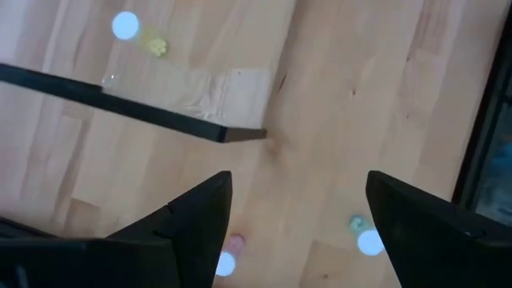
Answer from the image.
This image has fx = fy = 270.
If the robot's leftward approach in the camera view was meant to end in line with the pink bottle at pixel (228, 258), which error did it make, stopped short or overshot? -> Stopped short
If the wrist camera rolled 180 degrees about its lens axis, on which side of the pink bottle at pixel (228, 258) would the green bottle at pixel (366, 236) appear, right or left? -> Left
